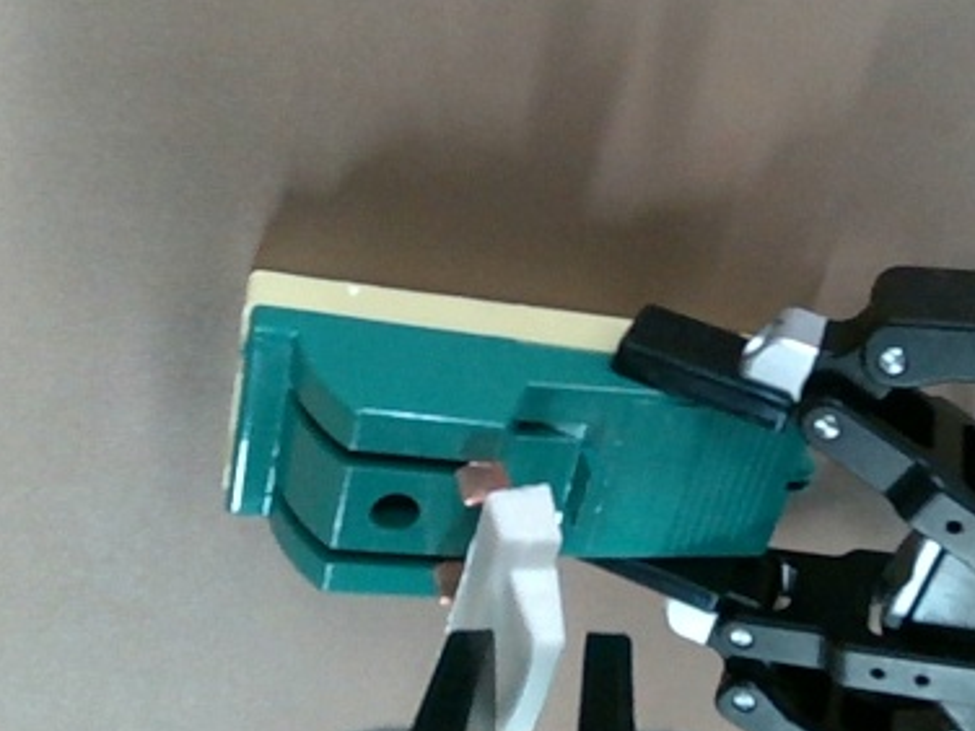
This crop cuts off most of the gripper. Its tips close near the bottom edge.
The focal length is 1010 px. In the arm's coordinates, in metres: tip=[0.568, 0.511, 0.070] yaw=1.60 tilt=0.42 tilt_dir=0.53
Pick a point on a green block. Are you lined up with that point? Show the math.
Green block: pixel (558, 460)
Where the gripper would land: (498, 464)
Error right in the picture ≈ 0.009 m
Error up in the picture ≈ 0.024 m
Picture right, in the arm's axes = (cos(yaw), sin(yaw)) = (cos(1.60), sin(1.60)) = (-0.029, 1.000)
Picture up, in the arm's axes = (-sin(yaw), cos(yaw)) = (-1.000, -0.029)
Move = error right × picture right + error up × picture up = 0.009 × (-0.029, 1.000) + 0.024 × (-1.000, -0.029) = (-0.024, 0.008) m
Goal = tip + move = (0.568, 0.511) + (-0.024, 0.008) = (0.544, 0.519) m
Length of the move = √((-0.024)² + 0.008²) = 0.025 m
Lined up (within 0.02 m)? 0.025 ≥ 0.02, so no
